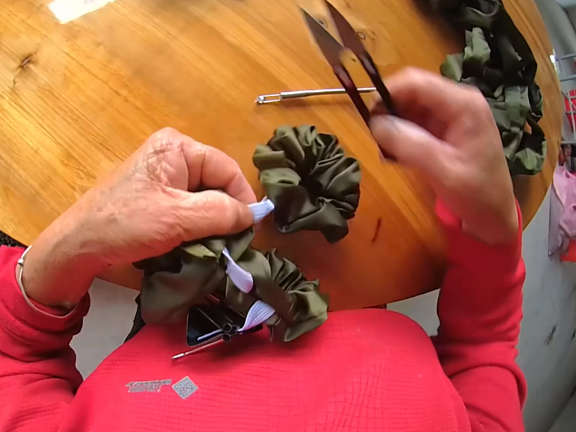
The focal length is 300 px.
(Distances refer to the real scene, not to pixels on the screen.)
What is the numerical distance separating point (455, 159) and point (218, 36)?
0.198m

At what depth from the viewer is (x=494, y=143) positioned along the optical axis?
0.434 ft

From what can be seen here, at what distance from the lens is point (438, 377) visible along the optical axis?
18.4cm

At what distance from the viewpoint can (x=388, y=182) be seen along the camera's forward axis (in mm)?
261

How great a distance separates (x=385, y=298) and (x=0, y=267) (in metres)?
0.334

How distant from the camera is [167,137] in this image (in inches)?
5.53

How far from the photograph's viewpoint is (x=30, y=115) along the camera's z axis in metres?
0.164

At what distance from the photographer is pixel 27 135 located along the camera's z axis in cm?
16.4

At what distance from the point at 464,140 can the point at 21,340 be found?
31.9 cm

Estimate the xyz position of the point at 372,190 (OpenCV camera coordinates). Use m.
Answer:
(0.077, -0.023, 0.258)

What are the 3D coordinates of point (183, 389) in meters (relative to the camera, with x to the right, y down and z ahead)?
(-0.059, 0.104, 0.146)

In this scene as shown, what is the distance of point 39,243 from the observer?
0.414ft

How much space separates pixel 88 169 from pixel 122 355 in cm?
14.6

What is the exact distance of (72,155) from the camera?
0.179 m

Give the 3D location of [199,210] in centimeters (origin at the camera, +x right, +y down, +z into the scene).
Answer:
(-4.2, -0.3, 13.7)

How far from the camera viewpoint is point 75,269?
133 mm
